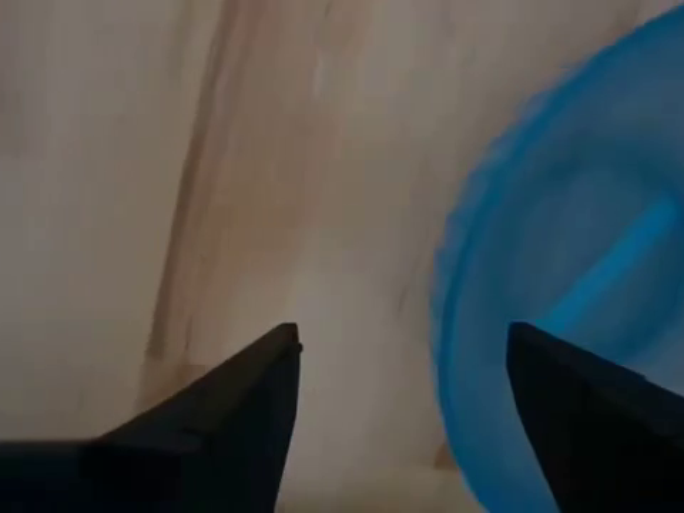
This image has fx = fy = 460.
- side offset from the jaws to the light blue bowl @ 622,257: right: 9.0 cm
- end effector approach distance the light blue bowl @ 622,257: 7.6 cm
